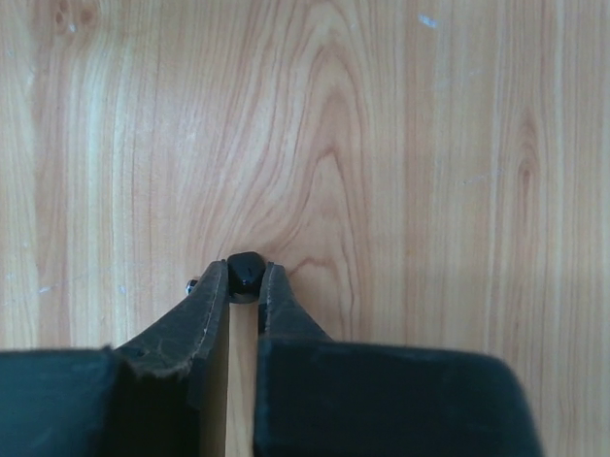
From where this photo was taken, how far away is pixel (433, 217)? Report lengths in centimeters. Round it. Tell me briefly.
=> 15 cm from the camera.
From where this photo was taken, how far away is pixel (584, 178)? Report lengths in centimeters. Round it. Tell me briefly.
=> 15 cm from the camera.
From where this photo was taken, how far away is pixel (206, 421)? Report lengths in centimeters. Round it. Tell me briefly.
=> 8 cm from the camera.
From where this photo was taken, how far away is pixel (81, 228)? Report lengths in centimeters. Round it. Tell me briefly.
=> 16 cm from the camera.
